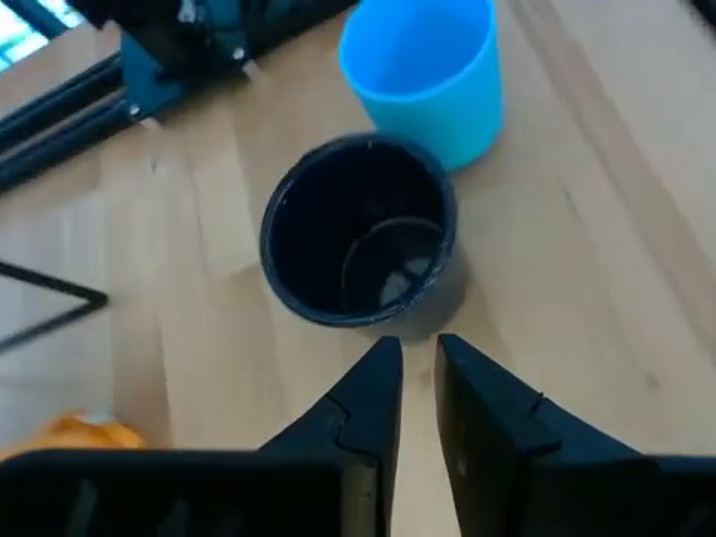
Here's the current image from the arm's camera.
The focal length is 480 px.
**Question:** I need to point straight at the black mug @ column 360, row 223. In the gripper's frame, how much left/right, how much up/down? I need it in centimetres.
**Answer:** left by 2.1 cm, down by 2.2 cm

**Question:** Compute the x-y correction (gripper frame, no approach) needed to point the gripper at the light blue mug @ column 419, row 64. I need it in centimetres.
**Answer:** right by 1.6 cm, up by 7.4 cm

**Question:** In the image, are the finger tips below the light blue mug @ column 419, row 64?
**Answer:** yes

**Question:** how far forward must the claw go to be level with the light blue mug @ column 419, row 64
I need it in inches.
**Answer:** 8.7 in

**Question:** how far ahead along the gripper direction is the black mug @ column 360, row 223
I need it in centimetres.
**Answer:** 21.3 cm

